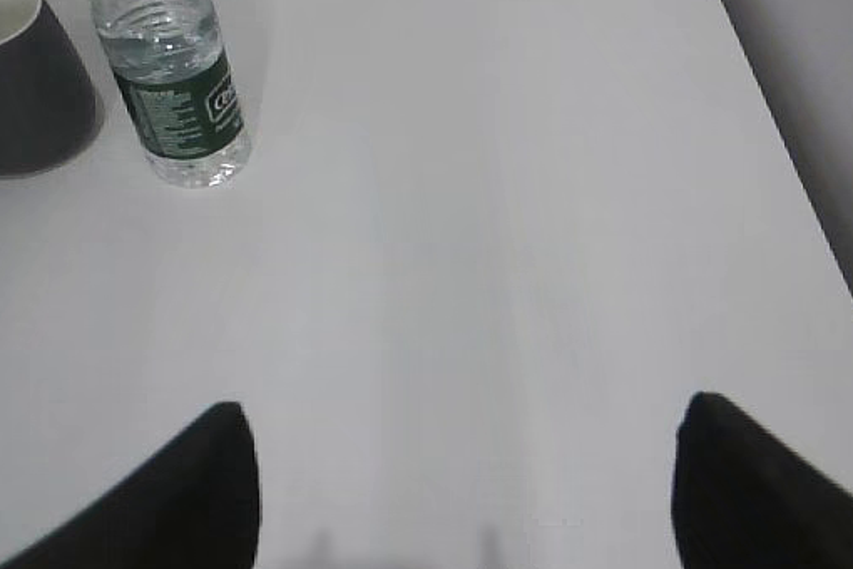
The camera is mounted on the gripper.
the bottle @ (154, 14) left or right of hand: left
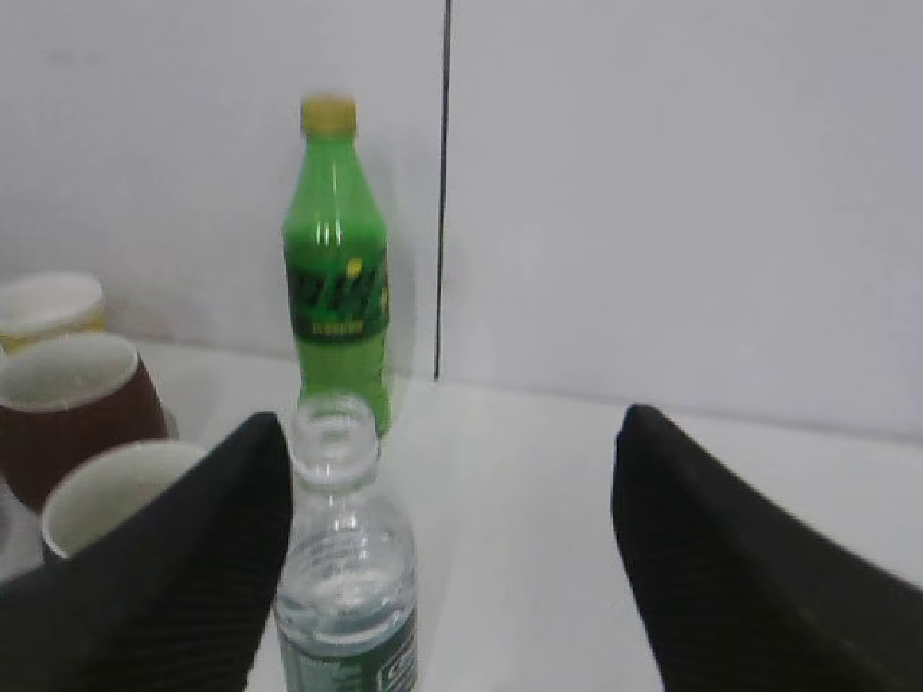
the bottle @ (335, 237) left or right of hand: left
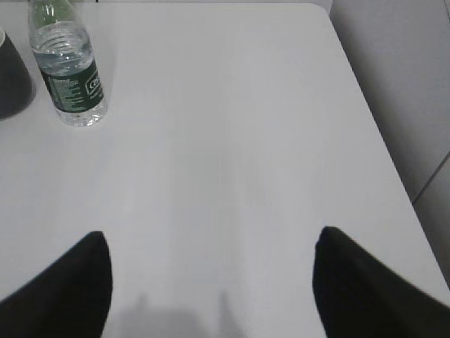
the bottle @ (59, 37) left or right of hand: left
